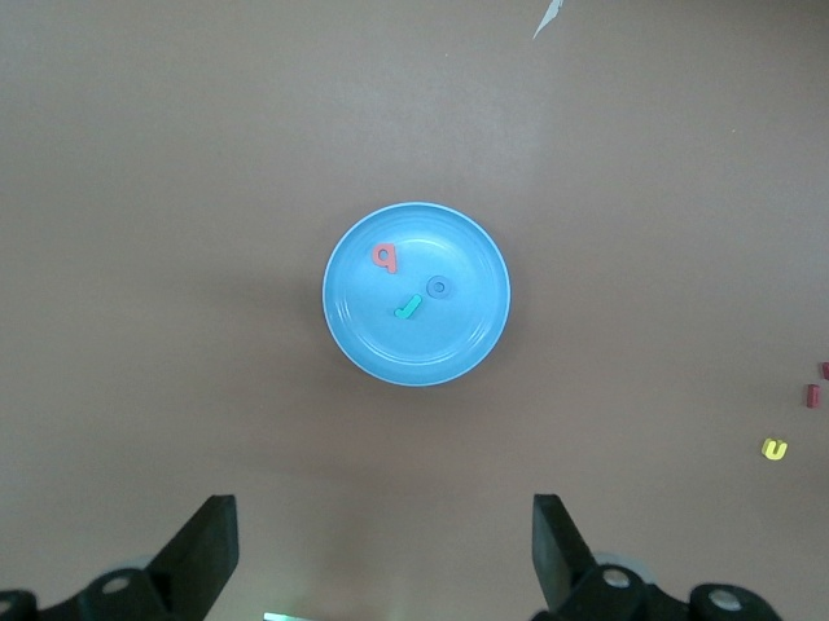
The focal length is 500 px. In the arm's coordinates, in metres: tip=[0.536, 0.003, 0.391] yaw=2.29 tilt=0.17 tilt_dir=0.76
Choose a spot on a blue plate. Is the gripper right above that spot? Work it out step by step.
Blue plate: pixel (416, 285)
Where the gripper would land: (405, 279)
Error right in the picture: about 0.011 m
Error up in the picture: about -0.007 m
Picture right, in the arm's axes = (cos(yaw), sin(yaw)) = (cos(2.29), sin(2.29)) = (-0.659, 0.752)
Picture up, in the arm's axes = (-sin(yaw), cos(yaw)) = (-0.752, -0.659)
Move = error right * picture right + error up * picture up = 0.011 * (-0.659, 0.752) + (-0.007) * (-0.752, -0.659) = (-0.002, 0.013) m
New position = tip + move = (0.536, 0.003) + (-0.002, 0.013) = (0.534, 0.016) m
Distance to move = sqrt((-0.002)^2 + 0.013^2) = 0.013 m
Lined up (within 0.02 m)? 0.013 < 0.02, so yes
